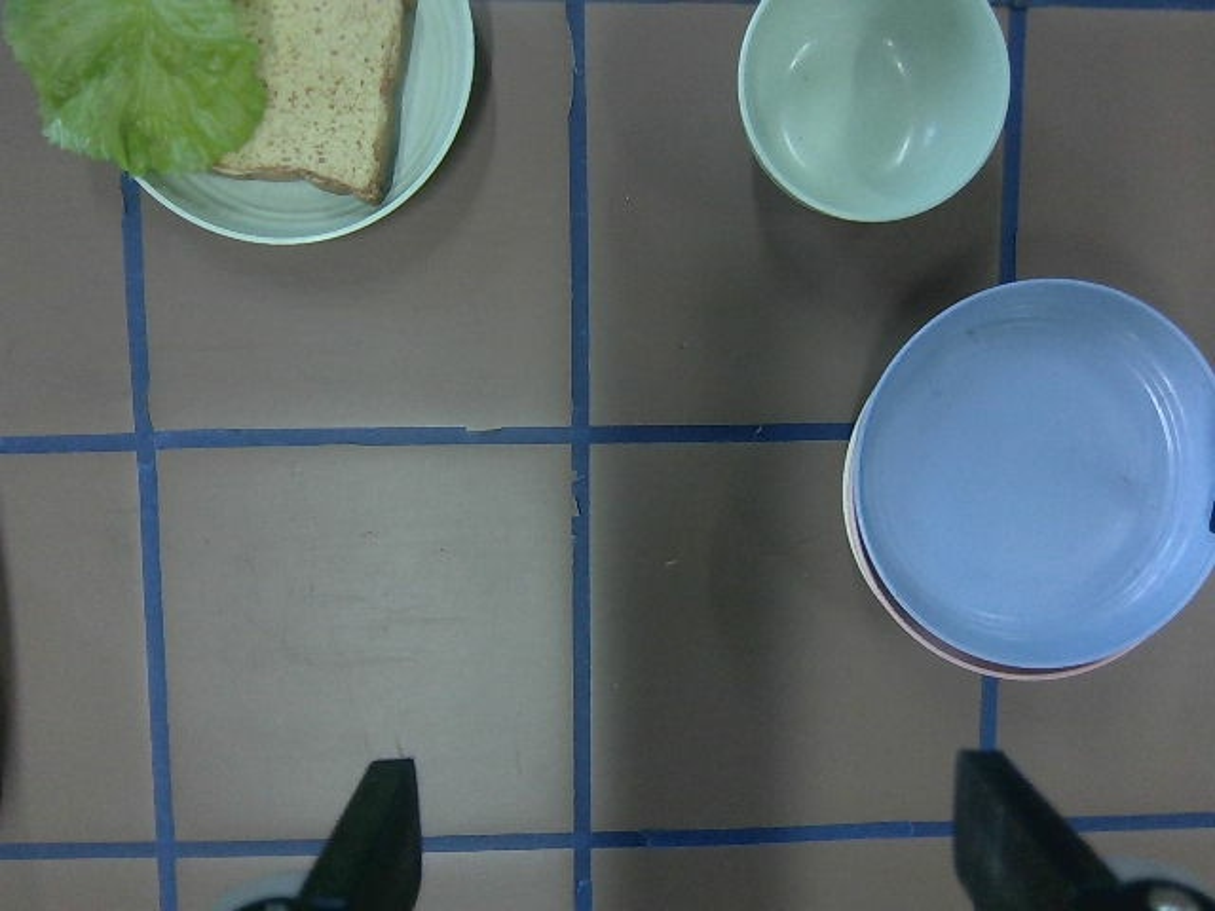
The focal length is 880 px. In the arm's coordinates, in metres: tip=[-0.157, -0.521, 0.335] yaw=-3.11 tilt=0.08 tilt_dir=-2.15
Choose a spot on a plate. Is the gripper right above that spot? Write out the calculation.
Plate: pixel (1035, 437)
Spot straight below the gripper: (611, 532)
Offset right in the picture ≈ 0.244 m
Offset up in the picture ≈ 0.048 m
Picture right, in the arm's axes = (cos(yaw), sin(yaw)) = (cos(-3.11), sin(-3.11)) = (-1.000, -0.032)
Picture up, in the arm's axes = (-sin(yaw), cos(yaw)) = (0.032, -1.000)
Move = offset right · picture right + offset up · picture up = 0.244 · (-1.000, -0.032) + 0.048 · (0.032, -1.000) = (-0.242, -0.056) m
New position = tip + move = (-0.157, -0.521) + (-0.242, -0.056) = (-0.399, -0.577) m
Distance to move = √((-0.242)² + (-0.056)²) = 0.248 m
Lined up (within 0.02 m)? 0.248 ≥ 0.02, so no
